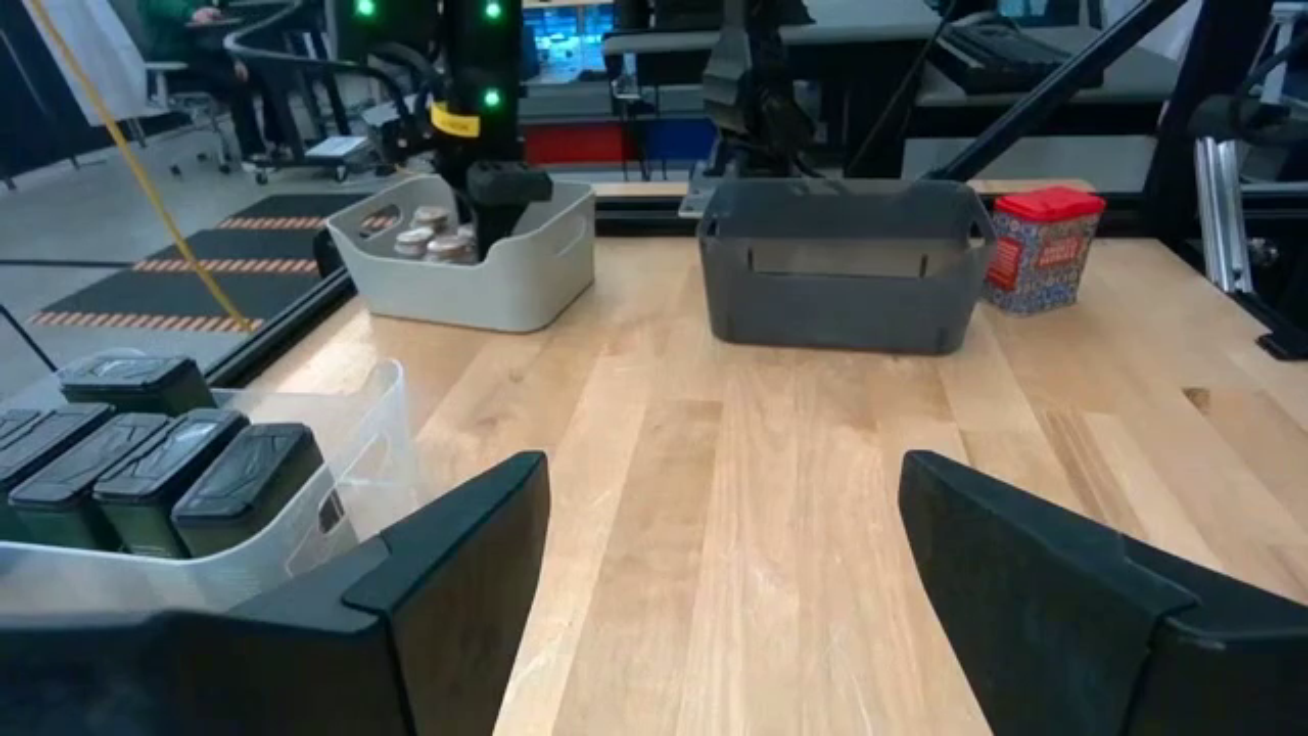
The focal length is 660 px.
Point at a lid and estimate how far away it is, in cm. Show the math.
Pixel: (1055, 203)
Endpoints: (996, 210), (1102, 198)
Span in the image = sqrt((1102 - 996)**2 + (210 - 198)**2) = 107 px
Actual span ~ 7.1 cm
Distance from the camera = focal length * actual span / span in the image = 660 * 7.1 / 107 = 43.8 cm
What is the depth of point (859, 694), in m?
0.26
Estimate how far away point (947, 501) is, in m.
0.09
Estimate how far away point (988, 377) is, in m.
0.43
